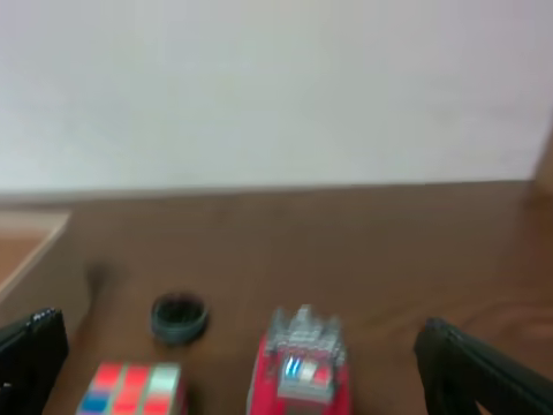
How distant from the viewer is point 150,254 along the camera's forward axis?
0.451 meters

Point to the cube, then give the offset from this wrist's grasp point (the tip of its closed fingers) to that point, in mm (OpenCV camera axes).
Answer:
(131, 390), offset (-79, 78, 127)

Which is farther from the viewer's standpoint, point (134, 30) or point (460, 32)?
point (460, 32)

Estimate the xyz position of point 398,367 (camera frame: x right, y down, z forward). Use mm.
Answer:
(100, 133, 323)

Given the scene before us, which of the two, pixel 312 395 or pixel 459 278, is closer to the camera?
pixel 312 395

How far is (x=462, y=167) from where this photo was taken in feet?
2.278

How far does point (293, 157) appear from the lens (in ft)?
2.071

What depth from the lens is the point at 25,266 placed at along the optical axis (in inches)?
10.10

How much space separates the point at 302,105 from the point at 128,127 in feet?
0.900

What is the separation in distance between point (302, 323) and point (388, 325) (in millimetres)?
130

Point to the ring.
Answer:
(177, 317)

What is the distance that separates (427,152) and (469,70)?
0.455 feet

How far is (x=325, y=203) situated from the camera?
60.4cm

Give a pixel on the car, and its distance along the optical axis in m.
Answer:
(300, 363), 0.220 m

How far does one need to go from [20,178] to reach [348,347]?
1.846ft

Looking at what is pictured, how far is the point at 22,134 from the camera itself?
53.9 centimetres

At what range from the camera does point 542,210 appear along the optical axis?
2.026ft

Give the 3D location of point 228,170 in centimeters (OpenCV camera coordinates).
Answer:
(-8.2, -6.3, 62.3)

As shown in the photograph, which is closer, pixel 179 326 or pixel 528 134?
pixel 179 326

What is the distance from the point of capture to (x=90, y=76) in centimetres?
51.8
